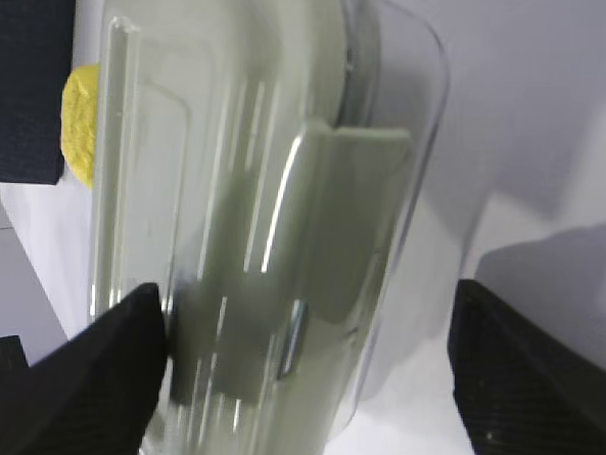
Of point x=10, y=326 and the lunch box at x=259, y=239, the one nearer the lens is the lunch box at x=259, y=239.
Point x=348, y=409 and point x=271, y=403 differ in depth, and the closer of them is point x=271, y=403.
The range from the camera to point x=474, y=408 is 10.8 centimeters.
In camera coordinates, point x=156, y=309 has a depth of 11.3 centimeters.
